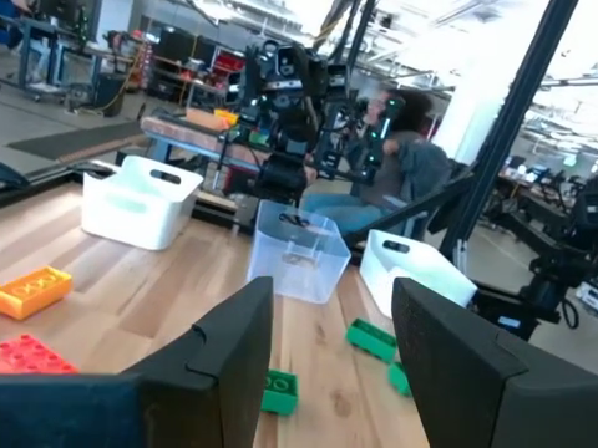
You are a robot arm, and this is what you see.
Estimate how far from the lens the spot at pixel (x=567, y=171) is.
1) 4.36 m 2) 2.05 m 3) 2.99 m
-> 1
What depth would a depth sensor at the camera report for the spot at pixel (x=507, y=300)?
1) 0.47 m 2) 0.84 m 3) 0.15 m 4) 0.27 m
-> 2
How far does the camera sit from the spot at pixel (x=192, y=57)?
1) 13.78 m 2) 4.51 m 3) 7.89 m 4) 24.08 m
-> 2
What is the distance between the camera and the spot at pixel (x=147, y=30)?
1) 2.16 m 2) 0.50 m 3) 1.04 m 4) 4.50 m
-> 4
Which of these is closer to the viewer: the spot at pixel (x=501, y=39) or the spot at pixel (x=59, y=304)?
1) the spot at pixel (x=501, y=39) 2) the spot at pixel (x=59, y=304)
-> 2
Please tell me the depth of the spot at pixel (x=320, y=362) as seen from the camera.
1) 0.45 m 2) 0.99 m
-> 1
